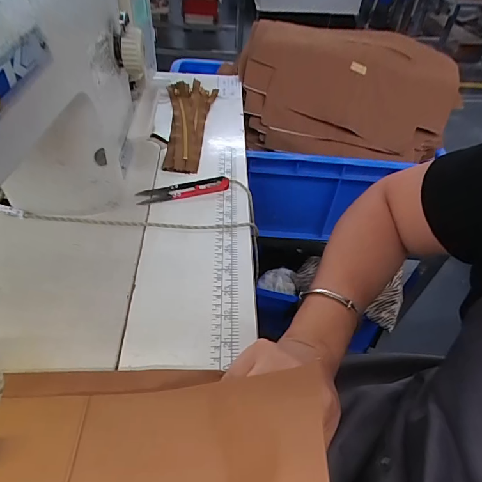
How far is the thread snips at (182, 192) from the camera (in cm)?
43.1
